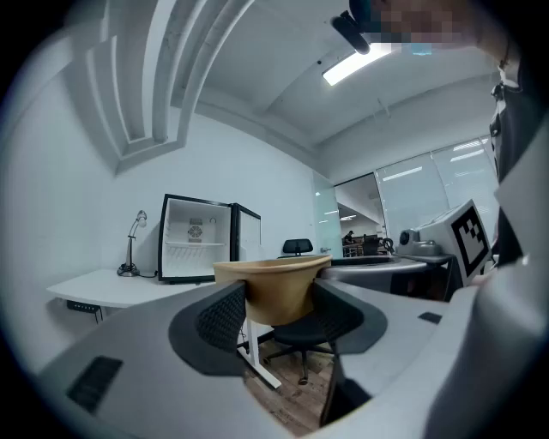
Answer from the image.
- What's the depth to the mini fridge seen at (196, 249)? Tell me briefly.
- I'd estimate 80.4 cm.
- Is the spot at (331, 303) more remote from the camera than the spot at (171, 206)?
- no
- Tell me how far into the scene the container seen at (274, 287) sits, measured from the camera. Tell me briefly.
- Looks like 8.3 cm.
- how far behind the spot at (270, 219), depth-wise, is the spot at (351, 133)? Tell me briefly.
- Roughly 83.4 cm farther from the camera.
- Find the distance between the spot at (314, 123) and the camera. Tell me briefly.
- Around 226.4 cm.
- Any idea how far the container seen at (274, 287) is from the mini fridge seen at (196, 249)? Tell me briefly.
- It comes to 93.2 cm.
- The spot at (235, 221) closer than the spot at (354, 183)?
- yes
